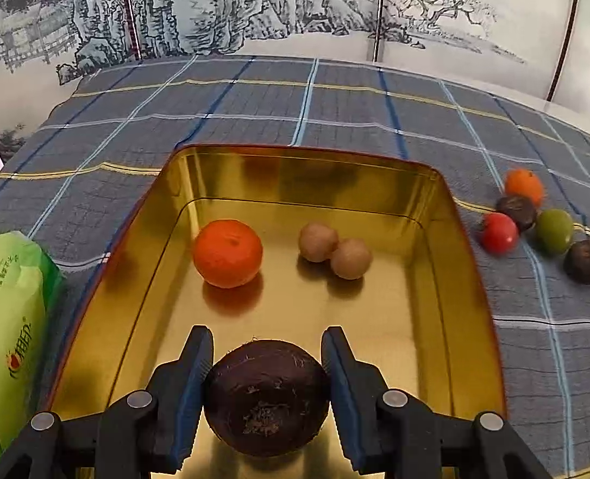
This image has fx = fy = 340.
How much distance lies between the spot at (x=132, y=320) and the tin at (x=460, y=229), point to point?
About 18.7 centimetres.
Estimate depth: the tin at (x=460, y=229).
About 16.8 centimetres.
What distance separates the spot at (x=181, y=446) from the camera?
About 6.3 centimetres.
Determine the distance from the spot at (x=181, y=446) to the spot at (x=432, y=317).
About 16.2 centimetres.
